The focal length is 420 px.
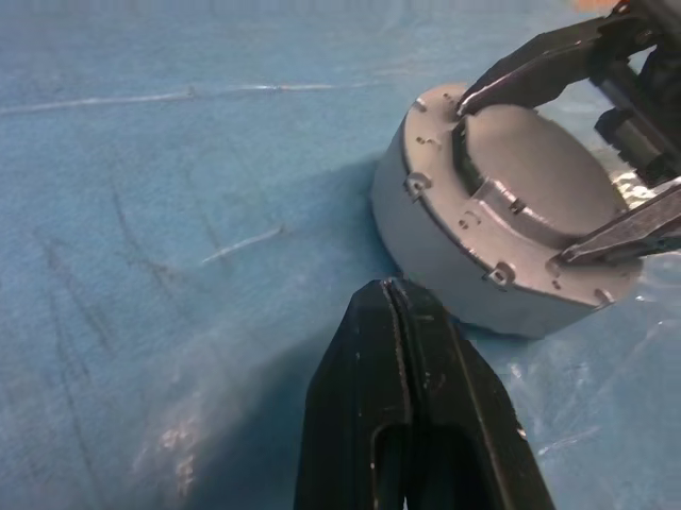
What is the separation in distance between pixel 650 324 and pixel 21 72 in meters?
0.262

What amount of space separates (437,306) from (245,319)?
61 mm

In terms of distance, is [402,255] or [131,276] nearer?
[131,276]

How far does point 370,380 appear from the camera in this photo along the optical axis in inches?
2.46

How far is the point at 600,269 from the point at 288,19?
18.8cm

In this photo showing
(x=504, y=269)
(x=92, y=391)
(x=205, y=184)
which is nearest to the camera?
(x=92, y=391)

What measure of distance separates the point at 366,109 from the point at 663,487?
181 millimetres

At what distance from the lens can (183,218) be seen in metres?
0.130

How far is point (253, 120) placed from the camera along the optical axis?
0.539 feet

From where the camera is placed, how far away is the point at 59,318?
0.103 m

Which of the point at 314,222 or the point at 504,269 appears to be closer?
the point at 504,269

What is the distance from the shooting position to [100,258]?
0.114 meters

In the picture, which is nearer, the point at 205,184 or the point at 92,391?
the point at 92,391

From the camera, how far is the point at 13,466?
0.085 m

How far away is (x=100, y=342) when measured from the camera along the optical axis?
0.103 m

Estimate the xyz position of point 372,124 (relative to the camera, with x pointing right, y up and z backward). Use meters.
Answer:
(0.014, 0.060, -0.188)

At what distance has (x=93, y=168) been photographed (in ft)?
0.425

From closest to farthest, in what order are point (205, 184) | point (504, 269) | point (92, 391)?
point (92, 391)
point (504, 269)
point (205, 184)

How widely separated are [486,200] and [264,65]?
0.397 ft

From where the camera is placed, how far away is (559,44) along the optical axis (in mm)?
143

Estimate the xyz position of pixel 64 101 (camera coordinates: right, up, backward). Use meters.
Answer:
(-0.095, 0.054, -0.141)

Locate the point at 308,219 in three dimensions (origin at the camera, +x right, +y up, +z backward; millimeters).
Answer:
(-12, 14, -145)

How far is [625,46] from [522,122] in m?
0.050
